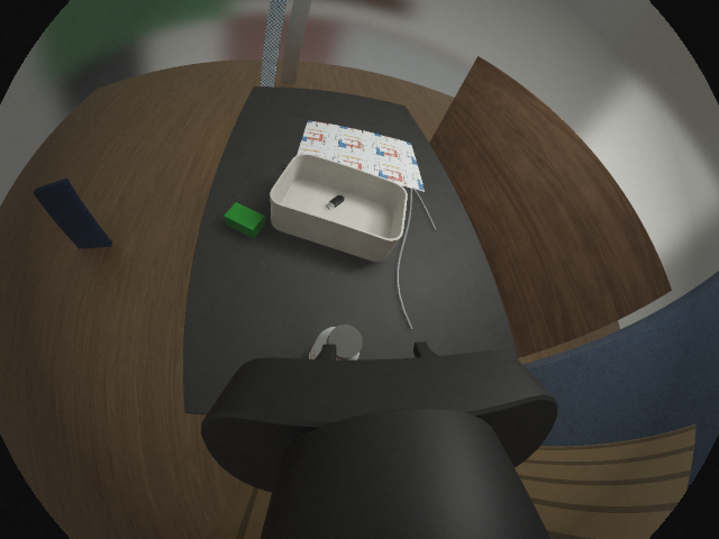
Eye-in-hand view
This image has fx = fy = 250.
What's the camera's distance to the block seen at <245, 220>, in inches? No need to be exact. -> Roughly 14 inches.
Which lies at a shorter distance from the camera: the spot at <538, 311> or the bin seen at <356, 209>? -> Closer: the bin seen at <356, 209>
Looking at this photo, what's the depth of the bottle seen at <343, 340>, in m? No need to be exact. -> Its depth is about 0.20 meters.
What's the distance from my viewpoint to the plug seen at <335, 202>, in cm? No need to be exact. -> Roughly 43 centimeters.
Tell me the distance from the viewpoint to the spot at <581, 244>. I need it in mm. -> Around 397 millimeters.
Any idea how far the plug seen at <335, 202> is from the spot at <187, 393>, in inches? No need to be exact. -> Straight line: 15 inches.
